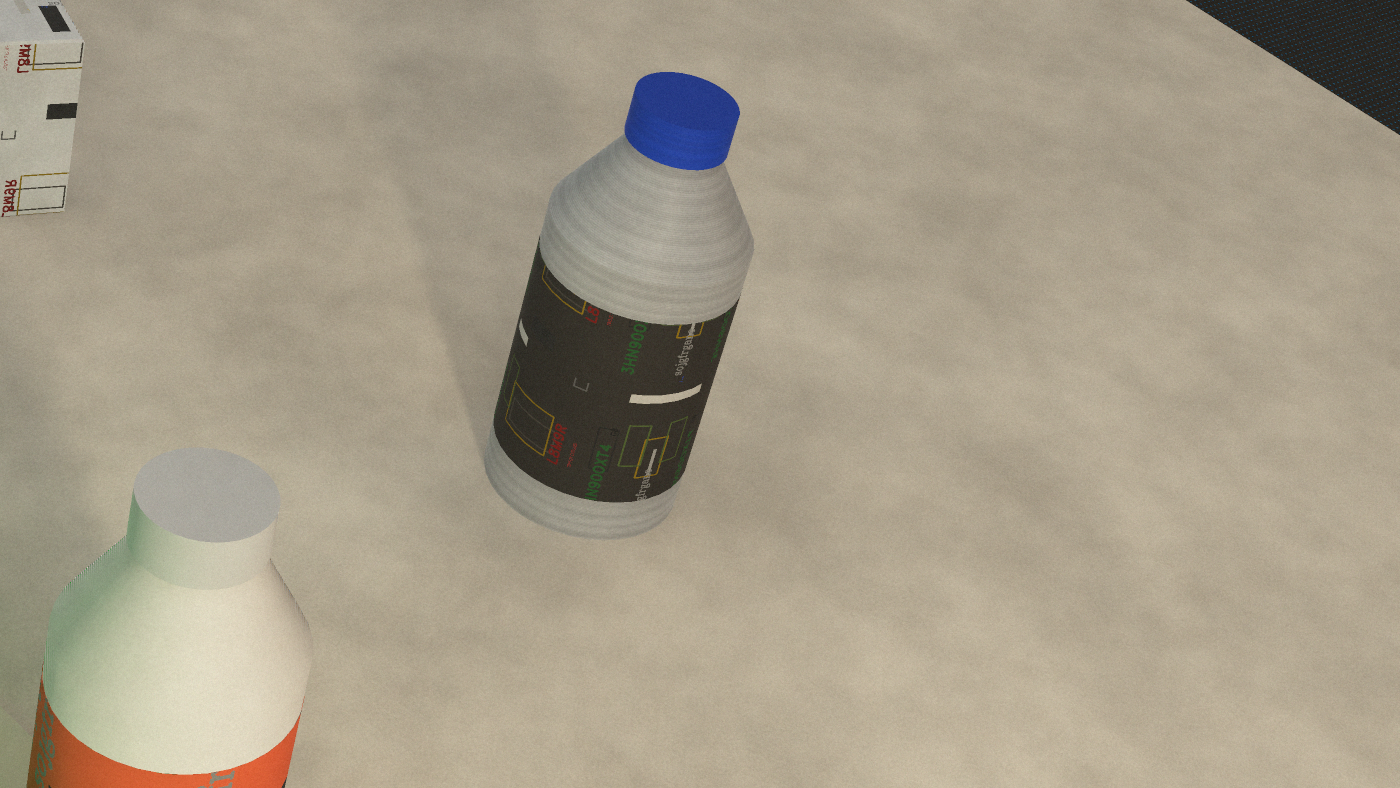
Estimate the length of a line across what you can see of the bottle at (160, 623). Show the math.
True span ≈ 5.5 cm
Edges: (52, 609), (312, 643)
Span in pixels = √((312 - 52)² + (643 - 609)²) = 262 px
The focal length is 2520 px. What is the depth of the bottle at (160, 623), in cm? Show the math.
Distance = focal length × true span / span in pixels = 2520 × 5.5 / 262 = 52.9 cm
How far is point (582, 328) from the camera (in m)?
0.712
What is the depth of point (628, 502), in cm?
74.8
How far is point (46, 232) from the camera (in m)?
0.808
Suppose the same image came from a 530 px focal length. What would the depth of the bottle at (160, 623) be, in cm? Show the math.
Distance = focal length × true span / span in pixels = 530 × 5.5 / 262 = 11.1 cm
